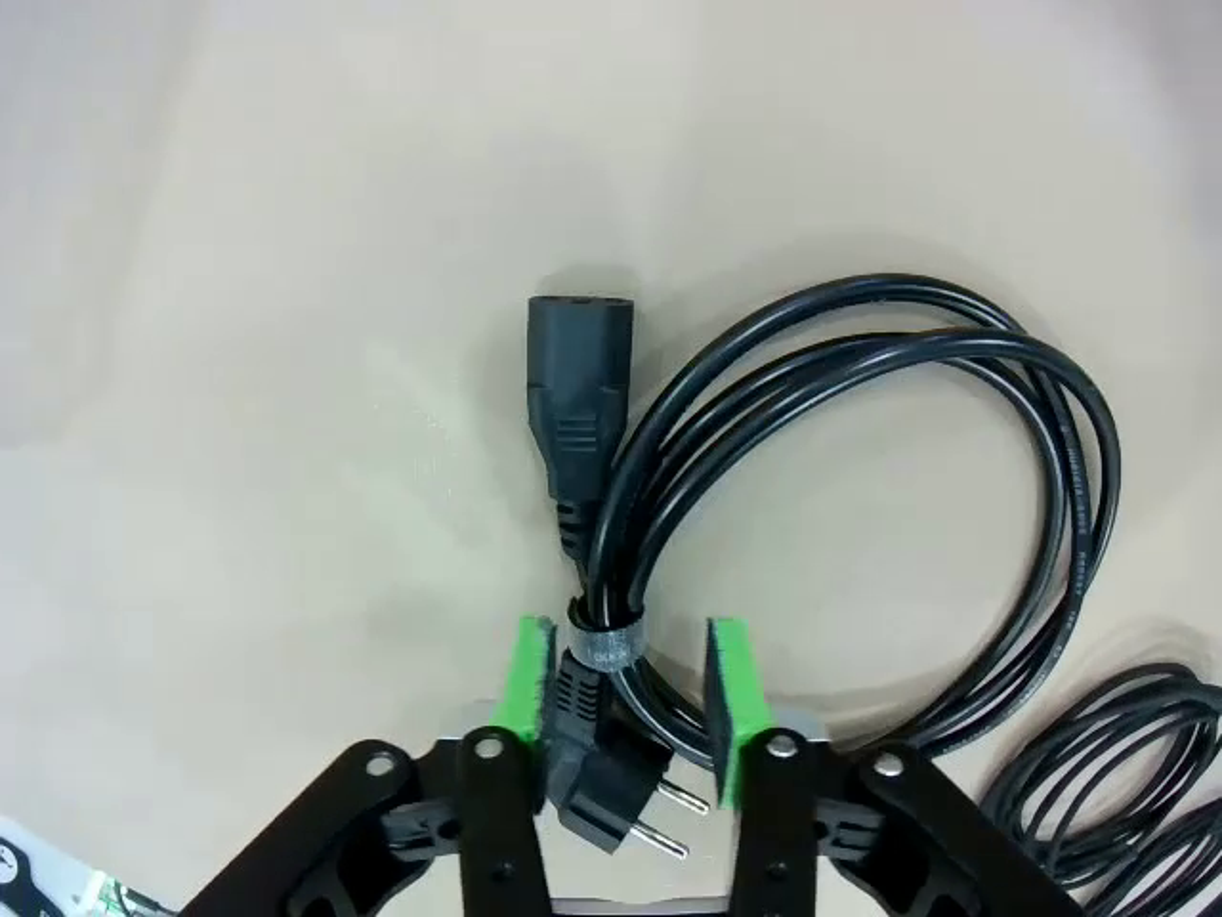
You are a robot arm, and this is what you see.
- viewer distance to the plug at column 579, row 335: 14.1 centimetres
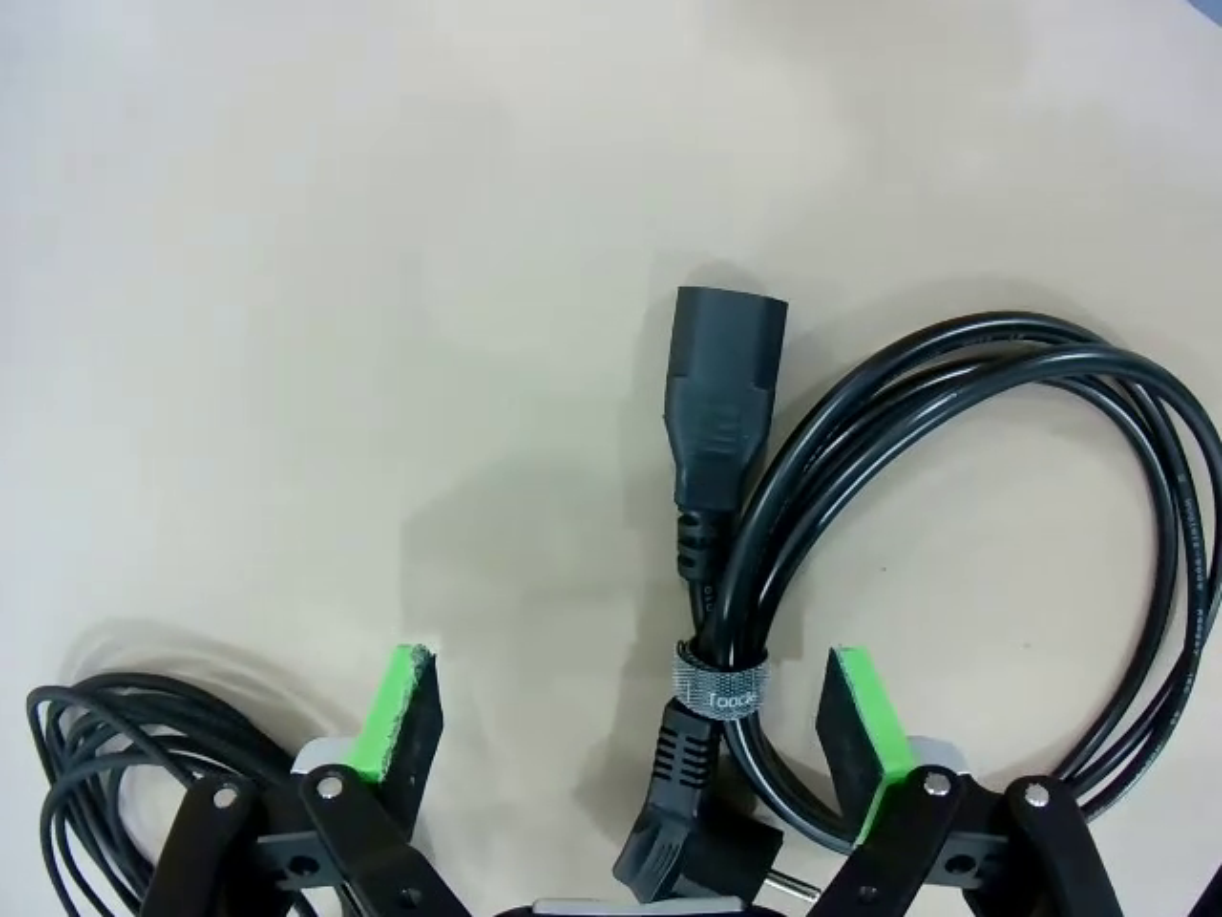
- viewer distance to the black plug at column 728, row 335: 13.1 centimetres
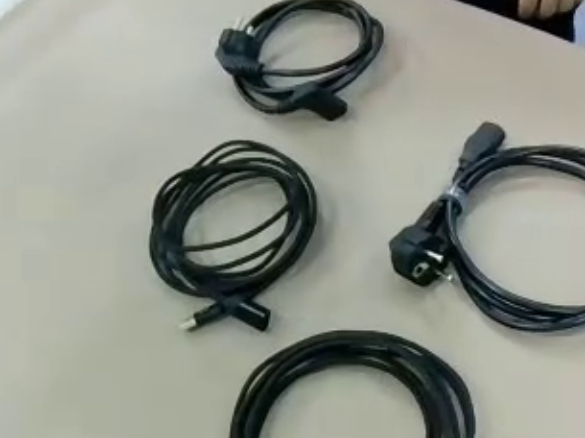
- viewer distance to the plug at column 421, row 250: 46.7 centimetres
